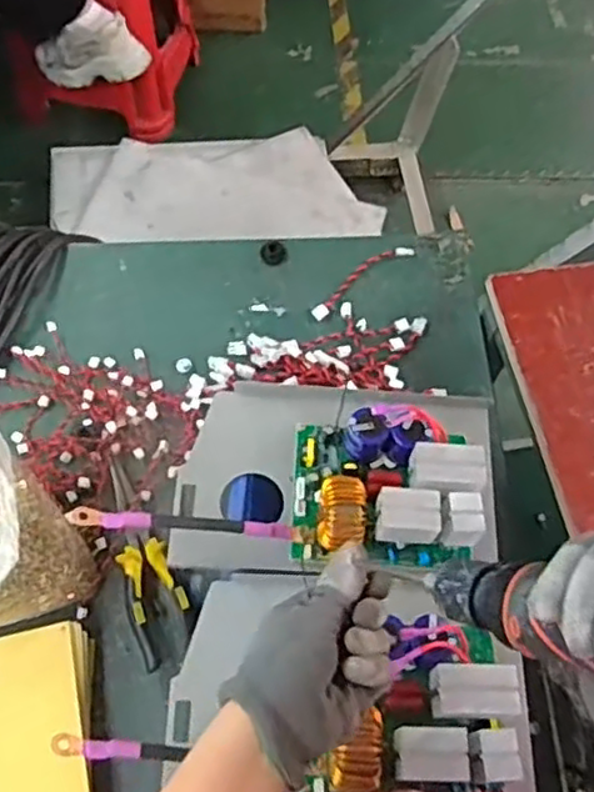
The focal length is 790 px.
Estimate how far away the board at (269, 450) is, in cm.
66.0
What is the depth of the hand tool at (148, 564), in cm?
72.4
